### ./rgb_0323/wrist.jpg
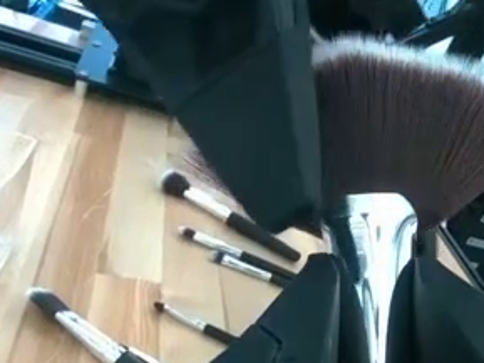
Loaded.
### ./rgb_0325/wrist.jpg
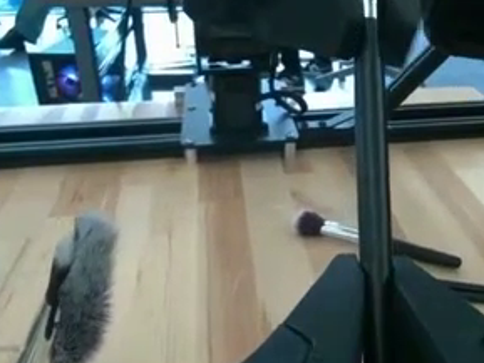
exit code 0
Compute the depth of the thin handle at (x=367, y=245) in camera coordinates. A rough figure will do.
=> 0.10 meters.
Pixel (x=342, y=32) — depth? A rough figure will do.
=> 0.12 meters.
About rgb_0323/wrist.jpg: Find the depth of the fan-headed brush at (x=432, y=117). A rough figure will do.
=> 0.10 meters.
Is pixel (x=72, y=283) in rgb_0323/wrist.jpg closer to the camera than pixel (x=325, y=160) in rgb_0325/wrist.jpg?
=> Yes.
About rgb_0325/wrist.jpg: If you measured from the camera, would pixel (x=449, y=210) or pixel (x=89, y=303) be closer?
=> Pixel (x=89, y=303).
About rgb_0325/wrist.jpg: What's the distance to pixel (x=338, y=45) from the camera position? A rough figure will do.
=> 0.12 meters.
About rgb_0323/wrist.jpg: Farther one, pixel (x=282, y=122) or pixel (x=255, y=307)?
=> Pixel (x=255, y=307).
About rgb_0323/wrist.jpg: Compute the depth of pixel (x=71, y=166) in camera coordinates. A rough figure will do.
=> 0.48 meters.
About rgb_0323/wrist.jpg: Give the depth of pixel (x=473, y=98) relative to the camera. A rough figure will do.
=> 0.10 meters.
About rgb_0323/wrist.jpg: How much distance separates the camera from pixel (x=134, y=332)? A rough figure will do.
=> 0.34 meters.
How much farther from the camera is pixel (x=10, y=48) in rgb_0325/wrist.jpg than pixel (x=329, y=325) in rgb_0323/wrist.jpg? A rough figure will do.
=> 3.90 meters.
